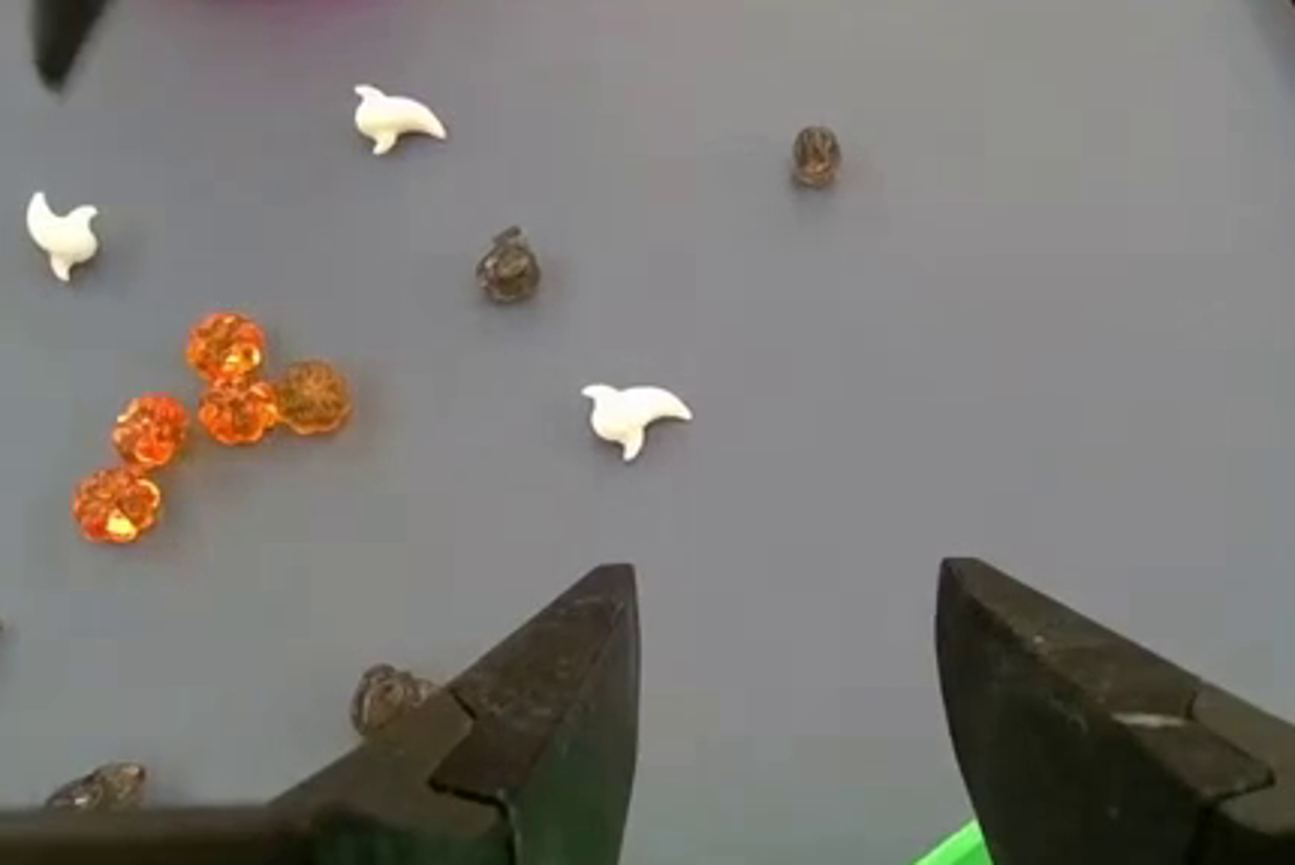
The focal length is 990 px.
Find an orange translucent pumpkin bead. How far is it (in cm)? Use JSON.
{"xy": [115, 498], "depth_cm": 28.8}
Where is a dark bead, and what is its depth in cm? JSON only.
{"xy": [510, 272], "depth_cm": 32.9}
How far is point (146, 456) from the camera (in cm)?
29.7
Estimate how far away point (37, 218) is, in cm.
33.1
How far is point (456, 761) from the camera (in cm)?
6.5
